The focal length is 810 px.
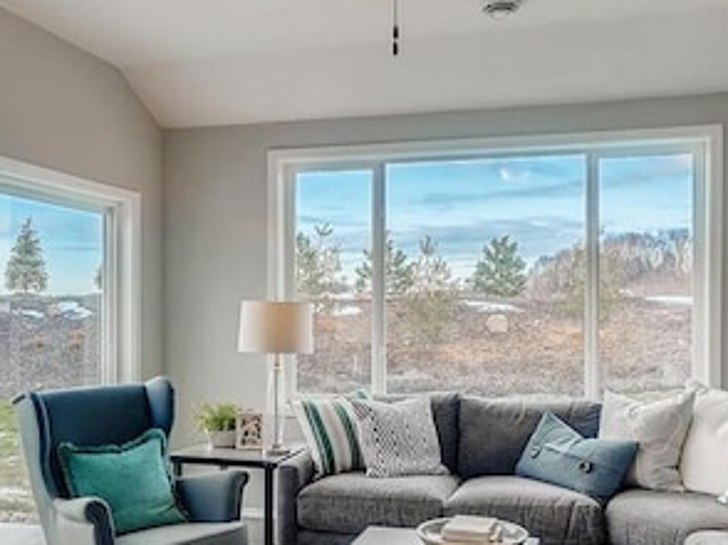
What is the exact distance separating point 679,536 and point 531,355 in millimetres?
1725

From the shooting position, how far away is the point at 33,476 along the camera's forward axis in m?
3.40

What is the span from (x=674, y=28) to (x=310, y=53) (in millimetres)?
1919

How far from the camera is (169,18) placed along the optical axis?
13.5 ft

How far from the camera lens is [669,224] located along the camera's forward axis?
15.5 ft

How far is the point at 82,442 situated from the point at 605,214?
315cm

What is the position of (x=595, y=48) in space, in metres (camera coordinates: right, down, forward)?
(1.22, -1.17, 4.39)

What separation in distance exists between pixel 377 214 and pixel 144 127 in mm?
1597

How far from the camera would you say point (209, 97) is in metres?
5.09

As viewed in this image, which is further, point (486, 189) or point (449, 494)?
point (486, 189)

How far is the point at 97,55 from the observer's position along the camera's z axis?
15.4ft

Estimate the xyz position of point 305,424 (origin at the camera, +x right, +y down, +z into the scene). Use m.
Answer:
(-0.31, 0.81, 4.20)

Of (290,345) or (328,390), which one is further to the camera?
(328,390)

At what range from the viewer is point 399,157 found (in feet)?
16.7

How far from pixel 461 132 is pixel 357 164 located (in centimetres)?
69

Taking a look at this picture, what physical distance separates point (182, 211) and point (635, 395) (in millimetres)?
3070

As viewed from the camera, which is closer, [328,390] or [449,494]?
[449,494]

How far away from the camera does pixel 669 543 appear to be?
3.25 m

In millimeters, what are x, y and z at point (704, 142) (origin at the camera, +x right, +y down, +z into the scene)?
(1923, -723, 4676)

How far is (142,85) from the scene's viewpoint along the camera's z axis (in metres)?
5.05

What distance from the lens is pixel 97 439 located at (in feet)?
12.0
